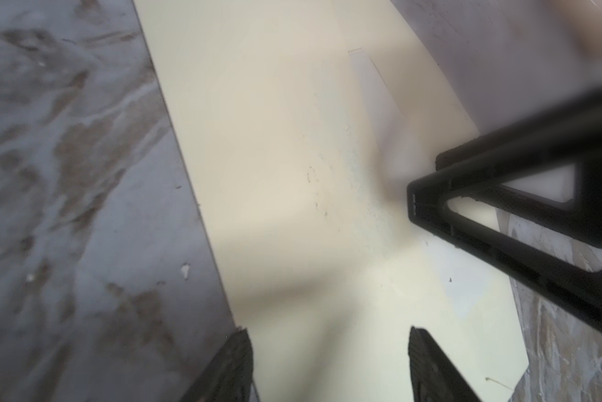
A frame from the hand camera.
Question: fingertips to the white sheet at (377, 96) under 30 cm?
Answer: yes

